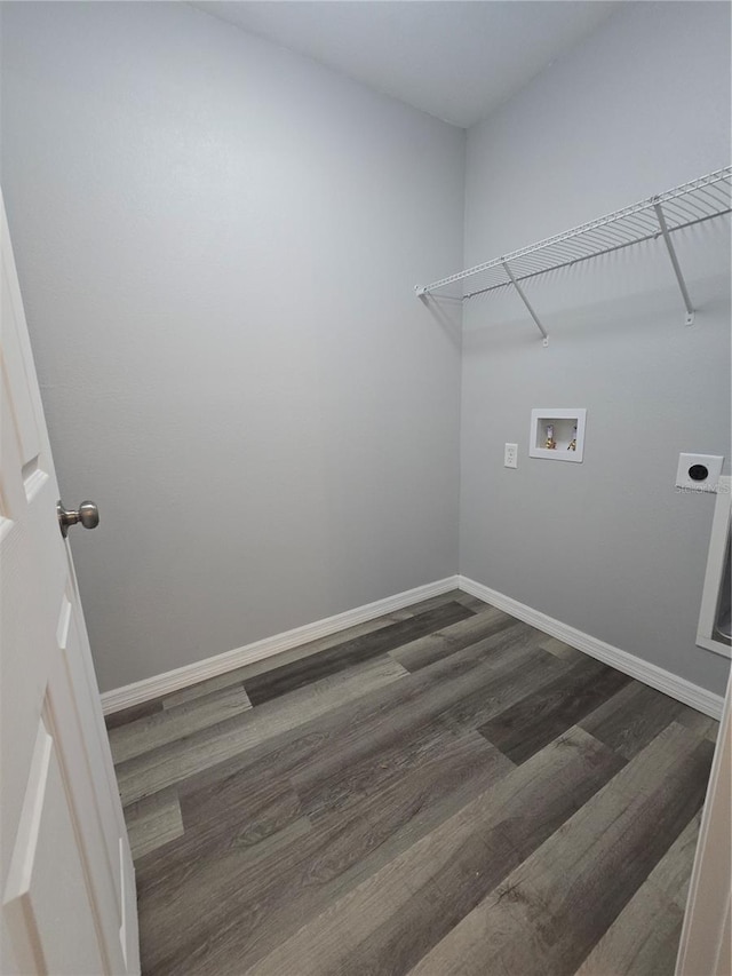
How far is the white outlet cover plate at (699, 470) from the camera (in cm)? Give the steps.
Endpoints: (676, 470), (721, 475)
Actual size ~ 15.8 cm
Size in pixels = sqrt((721 - 676)**2 + (475 - 470)**2) = 45 px
Focal length ~ 400 px
Distance from the camera = focal length * actual size / size in pixels = 400 * 15.8 / 45 = 140.4 cm
